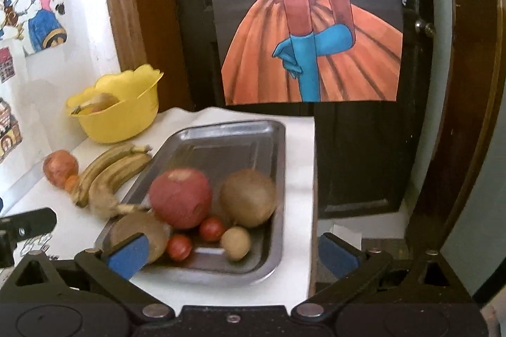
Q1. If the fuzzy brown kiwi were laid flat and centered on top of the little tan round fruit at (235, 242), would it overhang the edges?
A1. yes

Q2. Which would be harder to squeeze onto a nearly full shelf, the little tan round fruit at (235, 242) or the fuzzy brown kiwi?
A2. the fuzzy brown kiwi

